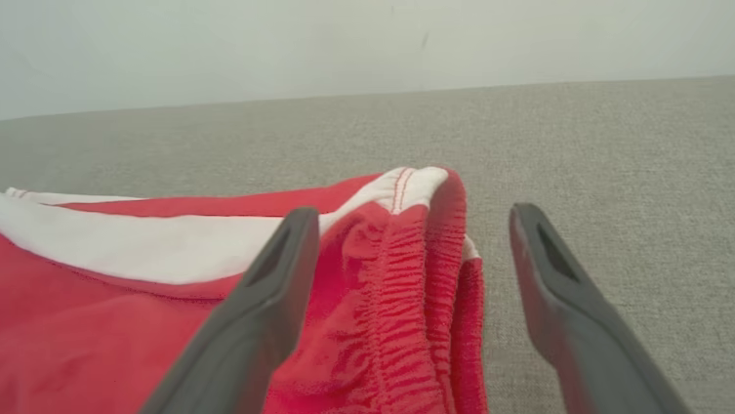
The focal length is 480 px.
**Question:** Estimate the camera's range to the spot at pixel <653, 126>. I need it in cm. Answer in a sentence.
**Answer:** The range from the camera to the spot at pixel <653, 126> is 28.5 cm.

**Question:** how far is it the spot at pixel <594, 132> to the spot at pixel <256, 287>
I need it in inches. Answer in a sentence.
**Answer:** The direct distance between the spot at pixel <594, 132> and the spot at pixel <256, 287> works out to 10.6 in.

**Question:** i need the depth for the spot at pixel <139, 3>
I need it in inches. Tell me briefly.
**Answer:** The spot at pixel <139, 3> sits 24.9 in from the camera.

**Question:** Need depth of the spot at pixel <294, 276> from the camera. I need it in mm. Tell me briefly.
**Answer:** The depth of the spot at pixel <294, 276> is 94 mm.

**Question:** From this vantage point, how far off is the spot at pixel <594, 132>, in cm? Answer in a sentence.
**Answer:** The range from the camera to the spot at pixel <594, 132> is 29.1 cm.

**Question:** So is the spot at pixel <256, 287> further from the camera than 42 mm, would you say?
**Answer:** Yes.

